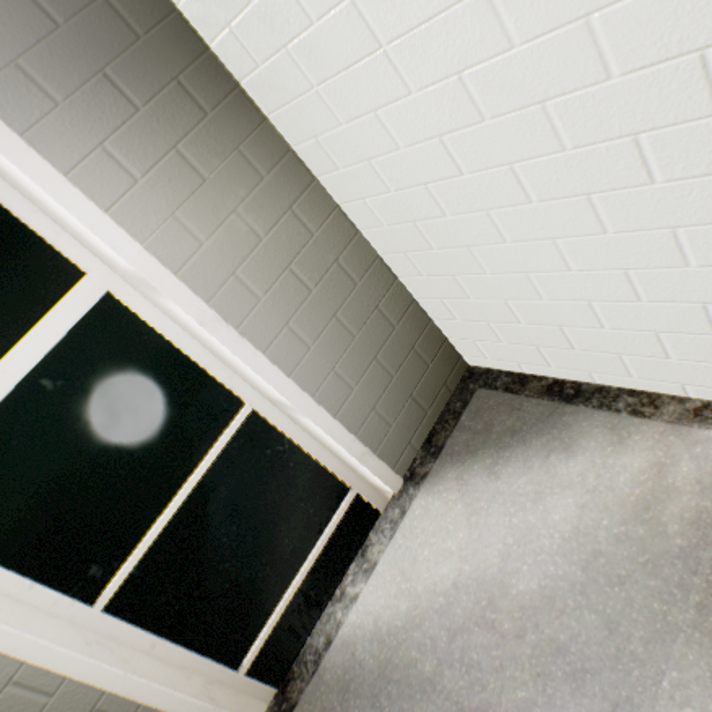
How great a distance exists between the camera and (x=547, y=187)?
163 centimetres

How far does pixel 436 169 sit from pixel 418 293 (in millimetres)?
922

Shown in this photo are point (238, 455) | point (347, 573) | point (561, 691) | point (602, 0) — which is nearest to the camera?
point (602, 0)

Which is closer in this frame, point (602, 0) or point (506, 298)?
point (602, 0)

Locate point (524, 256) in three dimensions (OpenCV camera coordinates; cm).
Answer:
(65, -39, 198)

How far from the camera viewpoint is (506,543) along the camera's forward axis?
7.34 ft

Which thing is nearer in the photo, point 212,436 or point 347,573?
point 212,436

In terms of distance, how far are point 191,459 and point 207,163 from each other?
1.27 metres

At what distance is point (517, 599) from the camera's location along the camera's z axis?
2.07m

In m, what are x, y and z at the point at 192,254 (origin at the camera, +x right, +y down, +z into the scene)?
(-0.65, -0.41, 2.07)

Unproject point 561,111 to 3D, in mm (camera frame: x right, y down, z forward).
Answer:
(569, -678, 1379)

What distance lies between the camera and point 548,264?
6.35 ft

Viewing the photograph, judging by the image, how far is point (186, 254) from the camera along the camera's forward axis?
2.05 metres

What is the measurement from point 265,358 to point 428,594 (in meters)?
1.25

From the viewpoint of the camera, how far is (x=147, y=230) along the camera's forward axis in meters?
1.96

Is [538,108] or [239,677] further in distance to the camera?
[239,677]

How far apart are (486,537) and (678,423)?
92 centimetres

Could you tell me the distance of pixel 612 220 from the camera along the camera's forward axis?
1.59 metres

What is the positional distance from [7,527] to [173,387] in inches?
29.5

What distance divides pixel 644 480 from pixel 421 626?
1091 mm

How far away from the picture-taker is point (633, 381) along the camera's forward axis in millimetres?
2253

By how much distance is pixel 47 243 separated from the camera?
1942 mm

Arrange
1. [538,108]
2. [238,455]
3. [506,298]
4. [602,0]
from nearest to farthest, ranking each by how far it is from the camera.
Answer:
[602,0], [538,108], [506,298], [238,455]
